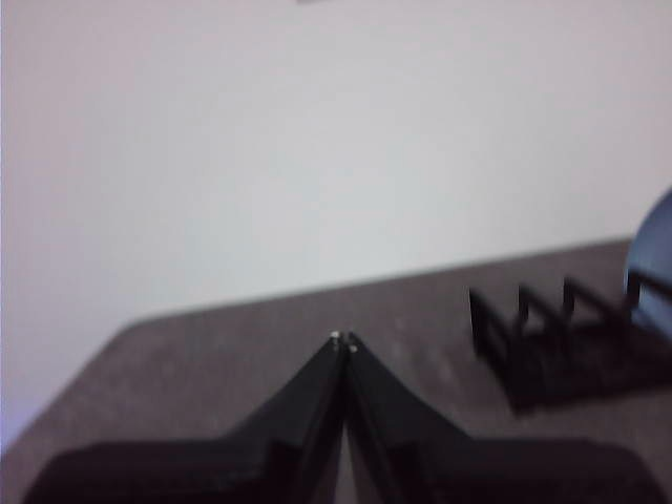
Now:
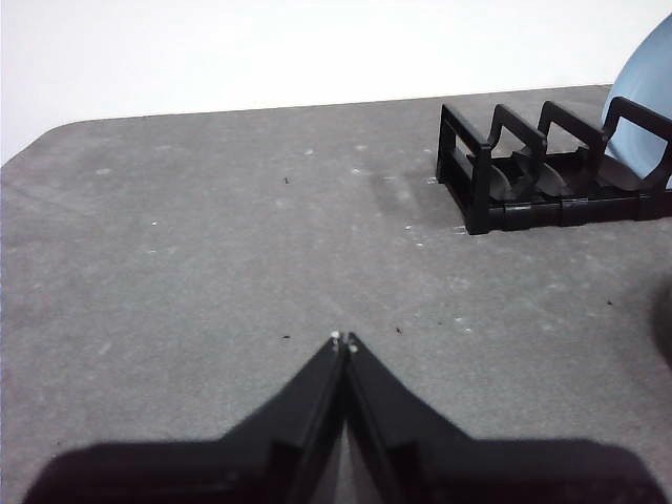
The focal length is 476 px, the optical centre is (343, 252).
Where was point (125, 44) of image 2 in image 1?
[191, 250]
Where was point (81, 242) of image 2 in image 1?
hidden
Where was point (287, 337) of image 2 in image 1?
out of view
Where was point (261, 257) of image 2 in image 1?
hidden
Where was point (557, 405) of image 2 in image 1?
out of view
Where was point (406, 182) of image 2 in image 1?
[447, 359]
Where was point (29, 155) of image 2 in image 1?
[105, 355]
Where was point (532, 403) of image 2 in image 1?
out of view
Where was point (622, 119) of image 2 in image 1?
[643, 288]
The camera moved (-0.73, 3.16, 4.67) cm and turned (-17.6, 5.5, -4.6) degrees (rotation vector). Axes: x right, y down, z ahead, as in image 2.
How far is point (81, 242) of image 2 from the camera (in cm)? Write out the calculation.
Match in image 1: hidden, so can't triangulate
Depth ≈ 41.7 cm
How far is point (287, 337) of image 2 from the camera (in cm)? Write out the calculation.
Match in image 1: out of view, so can't triangulate
Depth ≈ 30.6 cm
